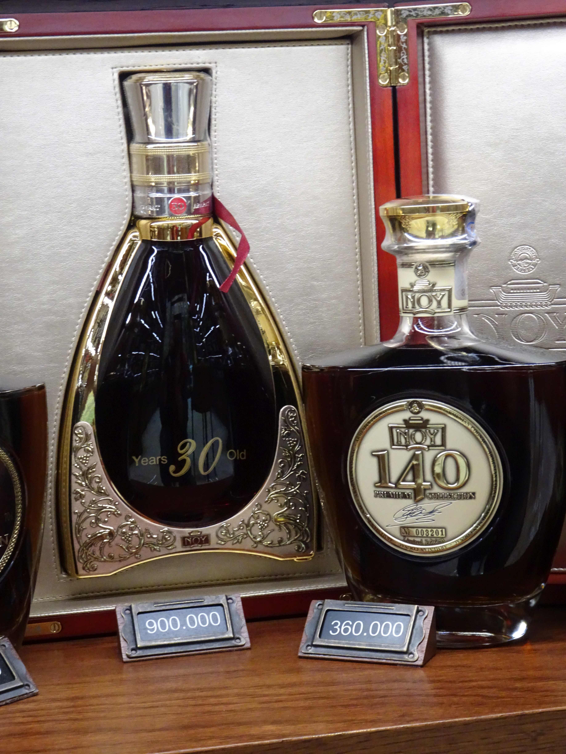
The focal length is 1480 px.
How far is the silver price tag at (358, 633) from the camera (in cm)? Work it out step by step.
Edge pixels: (304, 626), (435, 637)
Actual size ≈ 7.4 cm
Size in pixels = √((435 - 304)² + (637 - 626)²) = 131 px
Depth = focal length × actual size / size in pixels = 1480 × 7.4 / 131 = 83.6 cm
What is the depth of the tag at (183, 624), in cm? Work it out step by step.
Edge pixels: (118, 634), (245, 619)
Actual size ≈ 7.4 cm
Size in pixels = √((245 - 118)² + (634 - 619)²) = 128 px
Depth = focal length × actual size / size in pixels = 1480 × 7.4 / 128 = 85.6 cm
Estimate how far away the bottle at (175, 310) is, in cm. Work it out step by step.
Edge pixels: (147, 73), (190, 552)
Actual size ≈ 29.4 cm
Size in pixels = √((190 - 147)² + (552 - 73)²) = 481 px
Depth = focal length × actual size / size in pixels = 1480 × 29.4 / 481 = 90.5 cm
